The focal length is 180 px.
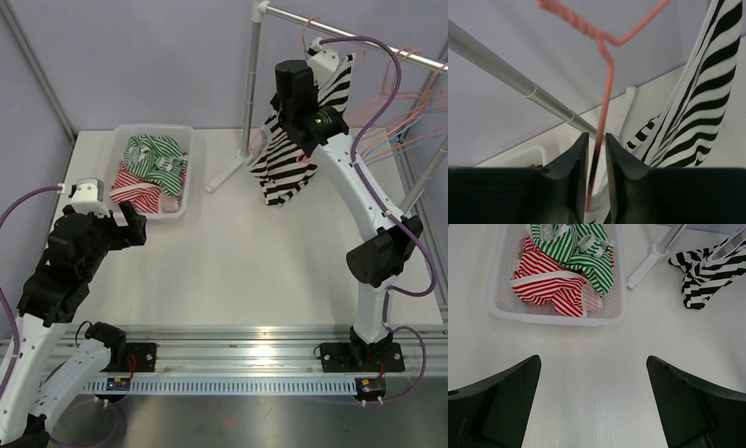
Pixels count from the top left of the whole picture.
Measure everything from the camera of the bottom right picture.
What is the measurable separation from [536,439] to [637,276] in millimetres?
465

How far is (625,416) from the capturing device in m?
0.393

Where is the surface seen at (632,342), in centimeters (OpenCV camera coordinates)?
(8.8, 1.2, 45.8)

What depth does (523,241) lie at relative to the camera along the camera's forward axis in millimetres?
395

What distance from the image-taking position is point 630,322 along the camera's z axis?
0.477 metres

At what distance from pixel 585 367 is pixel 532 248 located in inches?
10.98

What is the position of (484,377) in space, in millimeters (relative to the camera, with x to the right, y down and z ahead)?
(-232, 81, 368)

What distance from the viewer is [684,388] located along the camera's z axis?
3.57 inches

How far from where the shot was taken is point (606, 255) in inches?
15.61

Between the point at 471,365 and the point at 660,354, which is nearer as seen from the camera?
the point at 471,365

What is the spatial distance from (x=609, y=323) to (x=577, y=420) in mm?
209

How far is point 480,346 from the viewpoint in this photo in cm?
38.7

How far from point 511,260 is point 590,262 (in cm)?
16.7

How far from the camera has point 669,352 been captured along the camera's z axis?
0.467 meters

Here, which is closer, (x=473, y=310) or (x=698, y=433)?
(x=698, y=433)

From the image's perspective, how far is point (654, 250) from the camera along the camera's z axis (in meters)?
0.550

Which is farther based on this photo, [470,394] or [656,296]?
[656,296]

